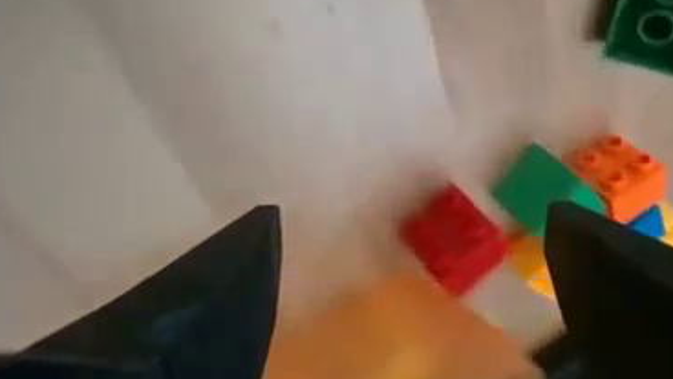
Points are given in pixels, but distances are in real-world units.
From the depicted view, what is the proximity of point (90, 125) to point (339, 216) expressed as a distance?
0.098m

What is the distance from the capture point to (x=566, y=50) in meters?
0.233

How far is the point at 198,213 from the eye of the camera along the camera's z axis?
7.90 inches

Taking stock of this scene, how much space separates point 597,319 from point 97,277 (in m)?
0.159

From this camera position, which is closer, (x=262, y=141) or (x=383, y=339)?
(x=262, y=141)

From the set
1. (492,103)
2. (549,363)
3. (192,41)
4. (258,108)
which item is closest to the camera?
(192,41)

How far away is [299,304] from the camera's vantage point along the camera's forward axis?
0.813 ft

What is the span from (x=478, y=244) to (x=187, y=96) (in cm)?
12.1

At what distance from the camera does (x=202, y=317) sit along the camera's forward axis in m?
0.070

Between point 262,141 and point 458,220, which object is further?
point 458,220

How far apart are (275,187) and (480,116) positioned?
0.087 m

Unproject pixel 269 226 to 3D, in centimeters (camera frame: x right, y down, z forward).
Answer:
(-1.1, 0.6, 9.8)

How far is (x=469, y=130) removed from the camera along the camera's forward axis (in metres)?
0.234

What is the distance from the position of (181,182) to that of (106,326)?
0.421 ft

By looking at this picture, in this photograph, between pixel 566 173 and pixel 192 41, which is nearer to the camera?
pixel 192 41

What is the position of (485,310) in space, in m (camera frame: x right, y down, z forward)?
(0.078, 0.062, 0.313)

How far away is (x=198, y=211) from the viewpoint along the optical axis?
0.657 ft

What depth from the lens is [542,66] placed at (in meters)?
0.232

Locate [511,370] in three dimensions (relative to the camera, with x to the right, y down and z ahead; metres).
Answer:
(0.063, 0.065, 0.218)

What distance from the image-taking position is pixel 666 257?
0.263 feet

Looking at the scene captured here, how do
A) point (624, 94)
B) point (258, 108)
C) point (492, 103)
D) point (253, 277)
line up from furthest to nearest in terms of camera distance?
point (624, 94)
point (492, 103)
point (258, 108)
point (253, 277)

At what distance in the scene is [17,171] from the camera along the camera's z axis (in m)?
0.166

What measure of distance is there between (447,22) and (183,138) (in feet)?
0.314
